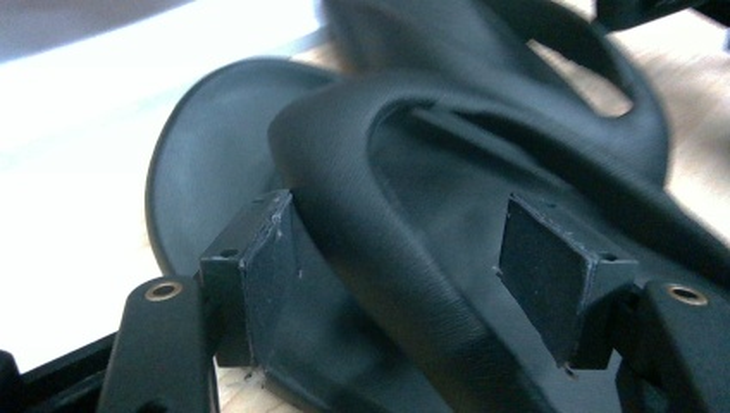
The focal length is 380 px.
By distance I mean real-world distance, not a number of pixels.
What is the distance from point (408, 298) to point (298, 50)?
7.73 inches

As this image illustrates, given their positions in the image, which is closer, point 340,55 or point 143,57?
point 143,57

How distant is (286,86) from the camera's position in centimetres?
20.1

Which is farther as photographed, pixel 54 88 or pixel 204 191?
pixel 54 88

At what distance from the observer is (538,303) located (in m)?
0.085

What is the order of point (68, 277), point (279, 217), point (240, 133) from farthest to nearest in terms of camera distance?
point (240, 133)
point (68, 277)
point (279, 217)

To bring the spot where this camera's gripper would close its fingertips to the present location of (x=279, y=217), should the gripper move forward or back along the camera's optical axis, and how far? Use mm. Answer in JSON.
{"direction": "back", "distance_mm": 23}

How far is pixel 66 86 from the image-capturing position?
19.1 cm

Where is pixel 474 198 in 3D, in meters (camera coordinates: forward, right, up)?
(0.184, 0.054, 0.004)

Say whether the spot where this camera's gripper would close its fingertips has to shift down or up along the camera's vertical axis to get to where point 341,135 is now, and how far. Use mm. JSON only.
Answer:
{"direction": "up", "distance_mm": 29}

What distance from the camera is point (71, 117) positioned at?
18.1cm

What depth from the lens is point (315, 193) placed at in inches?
4.01

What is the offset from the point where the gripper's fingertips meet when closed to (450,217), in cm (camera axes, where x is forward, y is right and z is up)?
(6.6, 3.1, 0.2)

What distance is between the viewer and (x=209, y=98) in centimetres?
18.0

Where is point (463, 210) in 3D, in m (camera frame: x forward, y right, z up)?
(0.181, 0.048, -0.002)

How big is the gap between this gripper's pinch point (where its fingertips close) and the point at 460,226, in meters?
0.074

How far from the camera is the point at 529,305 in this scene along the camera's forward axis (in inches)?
3.49

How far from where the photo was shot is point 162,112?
194mm

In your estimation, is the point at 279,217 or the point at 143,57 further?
the point at 143,57

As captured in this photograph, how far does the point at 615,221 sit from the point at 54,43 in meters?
0.308

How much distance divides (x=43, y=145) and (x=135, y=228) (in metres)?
0.064

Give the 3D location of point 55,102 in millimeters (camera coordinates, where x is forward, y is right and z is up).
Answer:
(185, -155, 52)

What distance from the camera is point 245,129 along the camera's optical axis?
18.4 cm

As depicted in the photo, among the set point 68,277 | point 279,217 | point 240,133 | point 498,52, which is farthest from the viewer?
point 498,52

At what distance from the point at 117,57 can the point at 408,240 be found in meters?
0.207

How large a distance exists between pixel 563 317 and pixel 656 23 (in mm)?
354
